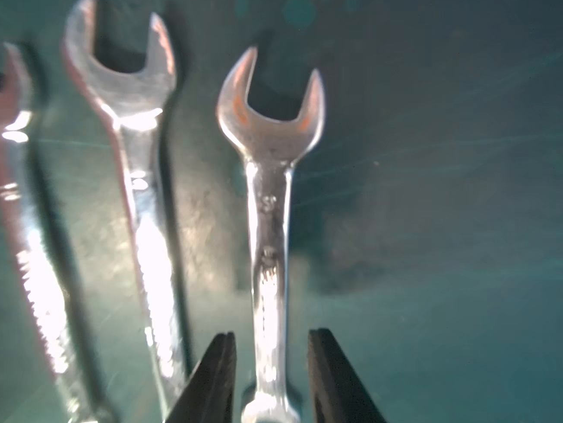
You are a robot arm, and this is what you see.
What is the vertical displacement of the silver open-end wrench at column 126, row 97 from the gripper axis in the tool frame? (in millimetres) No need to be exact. Up 74 mm
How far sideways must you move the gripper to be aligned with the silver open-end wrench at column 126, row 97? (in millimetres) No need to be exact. Left 38 mm
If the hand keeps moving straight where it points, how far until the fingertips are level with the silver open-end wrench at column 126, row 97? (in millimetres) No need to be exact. 18 mm
